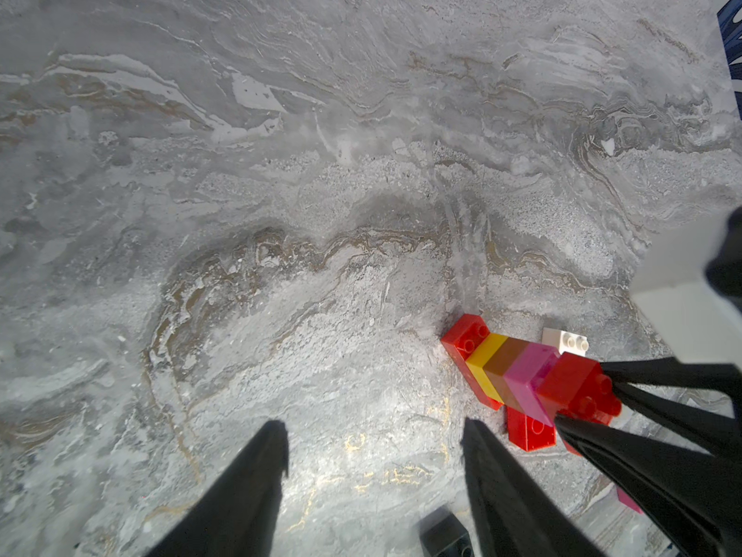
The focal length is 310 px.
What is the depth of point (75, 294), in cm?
17.0
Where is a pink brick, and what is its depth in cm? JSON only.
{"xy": [537, 359], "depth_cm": 20.2}
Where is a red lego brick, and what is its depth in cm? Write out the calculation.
Pixel: (530, 435)
Edge pixels: (507, 424), (553, 445)
Size in pixels = √((553 − 507)² + (445 − 424)²) = 51 px
Actual size ≈ 3.9 cm
Depth = focal length × actual size / size in pixels = 310 × 3.9 / 51 = 23.7 cm
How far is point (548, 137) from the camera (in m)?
0.304
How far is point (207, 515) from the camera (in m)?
0.062
